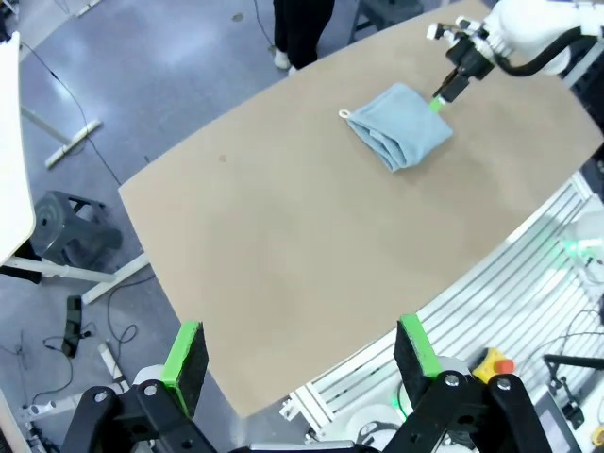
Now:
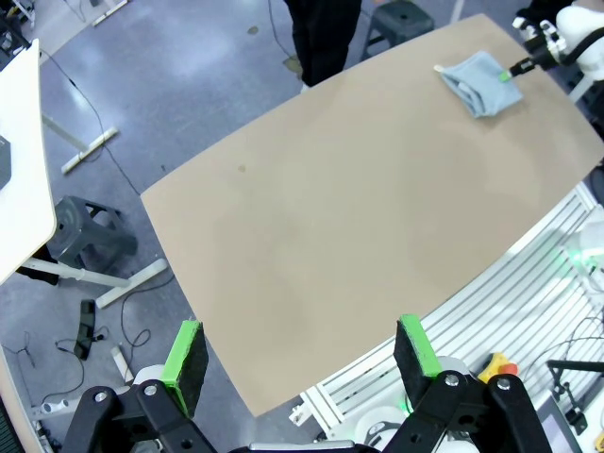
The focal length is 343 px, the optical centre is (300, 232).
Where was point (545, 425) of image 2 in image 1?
[542, 421]
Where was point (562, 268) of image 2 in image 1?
[557, 259]
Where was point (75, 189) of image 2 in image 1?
[58, 183]
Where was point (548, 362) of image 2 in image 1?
[545, 357]
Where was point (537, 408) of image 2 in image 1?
[534, 404]
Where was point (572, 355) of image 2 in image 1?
[568, 349]
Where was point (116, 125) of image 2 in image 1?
[99, 116]
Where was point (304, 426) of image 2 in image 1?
[294, 421]
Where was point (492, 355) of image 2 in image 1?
[487, 349]
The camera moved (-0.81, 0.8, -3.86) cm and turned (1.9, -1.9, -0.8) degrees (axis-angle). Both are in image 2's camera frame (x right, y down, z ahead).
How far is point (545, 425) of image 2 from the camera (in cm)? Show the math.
Match in image 1: (542, 421)
Lens distortion: too large to triangulate
Depth by eye ≈ 61.8 cm
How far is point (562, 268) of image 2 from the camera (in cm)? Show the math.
Match in image 1: (557, 259)
Lens distortion: too large to triangulate
Depth by eye ≈ 76.9 cm
